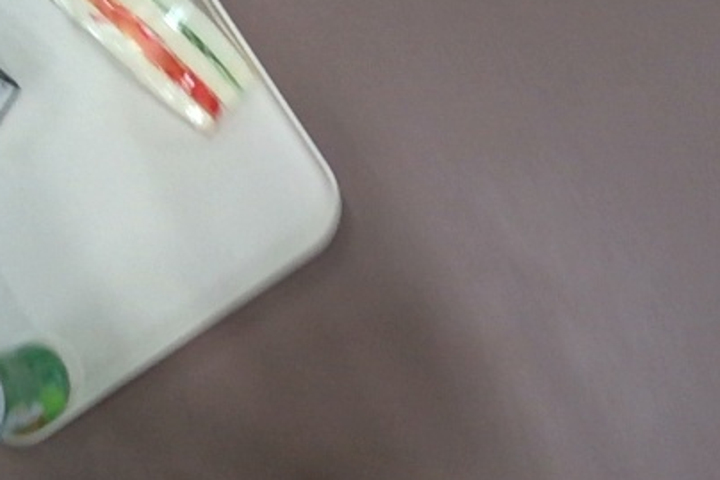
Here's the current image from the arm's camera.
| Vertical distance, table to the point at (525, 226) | 0.0 cm. |
